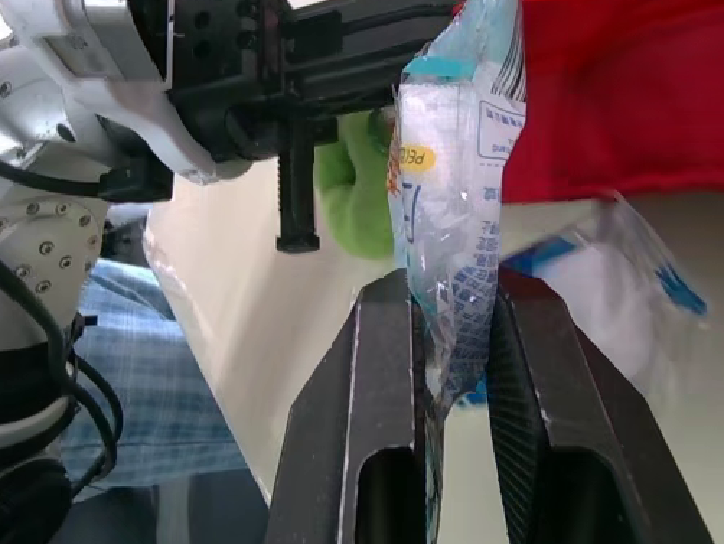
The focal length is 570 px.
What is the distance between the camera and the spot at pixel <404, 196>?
Approximately 8 centimeters

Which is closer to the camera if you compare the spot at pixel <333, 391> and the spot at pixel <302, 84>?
The spot at pixel <333, 391>

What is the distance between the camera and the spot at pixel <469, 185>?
Approximately 7 centimeters

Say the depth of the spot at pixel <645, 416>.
Approximately 6 centimeters

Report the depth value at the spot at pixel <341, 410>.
Approximately 6 centimeters

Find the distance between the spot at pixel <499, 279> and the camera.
Approximately 8 centimeters

